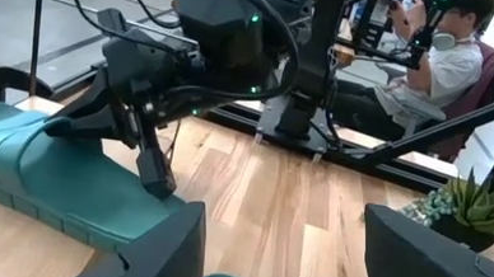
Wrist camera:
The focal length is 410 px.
Going 10 cm along the direction the fingers point: short of the shelf board at (x=15, y=162) still? True or false?
true
In this picture, the shelf board at (x=15, y=162) is left of the gripper or right?
left
